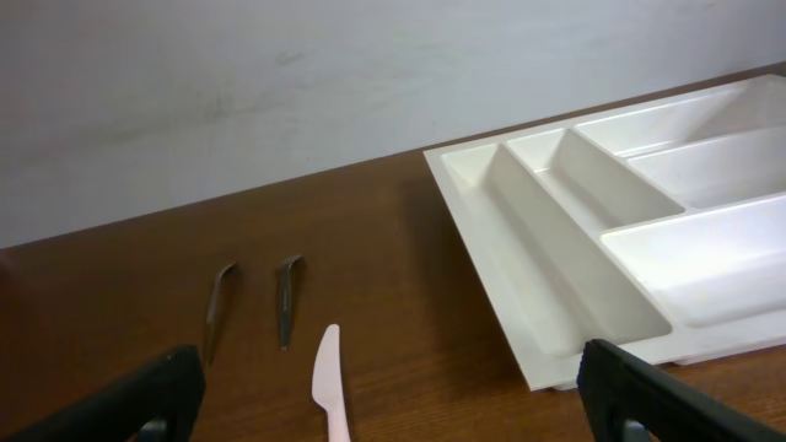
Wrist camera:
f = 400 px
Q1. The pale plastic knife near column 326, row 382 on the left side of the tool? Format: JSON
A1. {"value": true}

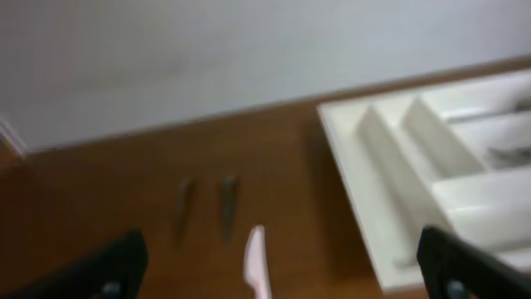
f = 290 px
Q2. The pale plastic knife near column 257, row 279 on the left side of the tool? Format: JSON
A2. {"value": true}

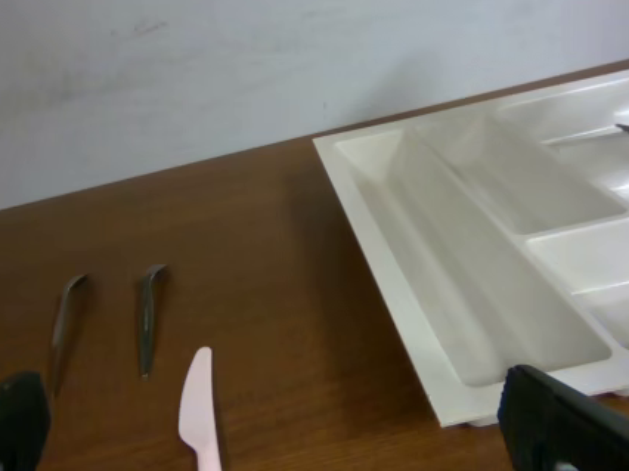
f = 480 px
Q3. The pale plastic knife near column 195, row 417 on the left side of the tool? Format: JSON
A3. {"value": true}

